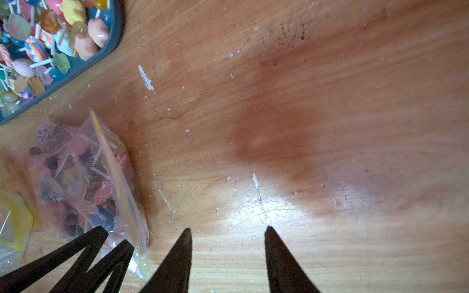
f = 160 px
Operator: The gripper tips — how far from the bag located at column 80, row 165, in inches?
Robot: 8.3
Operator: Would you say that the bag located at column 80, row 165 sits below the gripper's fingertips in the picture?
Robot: no
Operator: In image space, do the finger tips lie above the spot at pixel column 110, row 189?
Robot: no
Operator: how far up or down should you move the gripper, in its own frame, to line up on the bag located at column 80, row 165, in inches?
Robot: 1.0 down
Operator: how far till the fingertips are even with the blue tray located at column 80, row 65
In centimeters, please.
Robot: 13.4
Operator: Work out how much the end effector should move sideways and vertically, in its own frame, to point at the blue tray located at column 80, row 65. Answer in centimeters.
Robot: 16.7 to the left and 7.8 up
